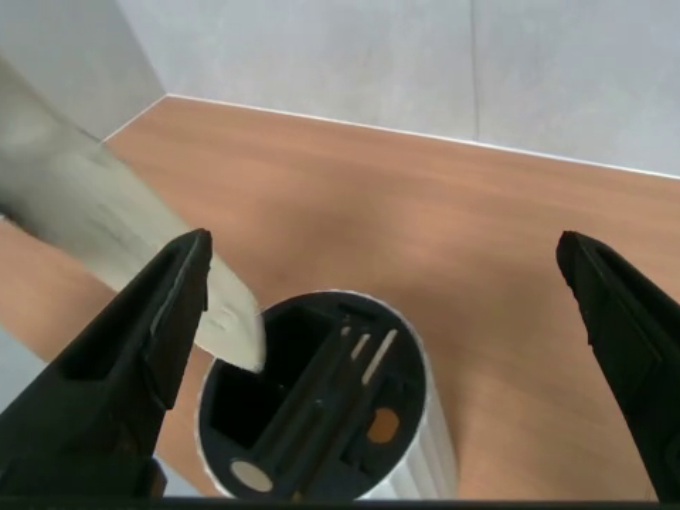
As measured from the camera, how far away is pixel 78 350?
0.267 feet

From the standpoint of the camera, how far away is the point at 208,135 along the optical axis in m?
1.006

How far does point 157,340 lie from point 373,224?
0.611 m

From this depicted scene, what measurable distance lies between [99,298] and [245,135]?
433mm

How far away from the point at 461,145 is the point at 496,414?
462mm

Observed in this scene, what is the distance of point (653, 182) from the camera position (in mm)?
606

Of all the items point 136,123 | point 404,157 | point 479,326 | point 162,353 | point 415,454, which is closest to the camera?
point 162,353

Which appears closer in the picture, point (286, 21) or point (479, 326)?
point (479, 326)

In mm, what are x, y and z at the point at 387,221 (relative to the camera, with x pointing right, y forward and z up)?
(71, 686, 50)

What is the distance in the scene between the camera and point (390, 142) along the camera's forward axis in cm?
82.0

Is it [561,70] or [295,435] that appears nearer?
[295,435]

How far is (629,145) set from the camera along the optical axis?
60.7cm

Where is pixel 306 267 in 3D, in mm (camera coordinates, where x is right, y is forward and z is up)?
(-47, 662, -17)

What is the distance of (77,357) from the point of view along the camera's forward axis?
80mm

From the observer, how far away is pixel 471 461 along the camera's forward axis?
43.4cm

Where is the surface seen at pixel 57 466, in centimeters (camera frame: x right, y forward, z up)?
(-3.7, 6.1, -2.8)

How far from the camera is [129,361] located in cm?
7.9

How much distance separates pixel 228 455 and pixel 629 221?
0.548m

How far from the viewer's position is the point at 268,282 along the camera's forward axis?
2.169ft

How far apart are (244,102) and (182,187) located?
262 mm

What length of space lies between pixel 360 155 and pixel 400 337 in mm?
576

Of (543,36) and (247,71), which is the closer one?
(543,36)

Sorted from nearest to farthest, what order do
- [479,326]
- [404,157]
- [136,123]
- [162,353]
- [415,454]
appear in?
[162,353] → [415,454] → [479,326] → [404,157] → [136,123]
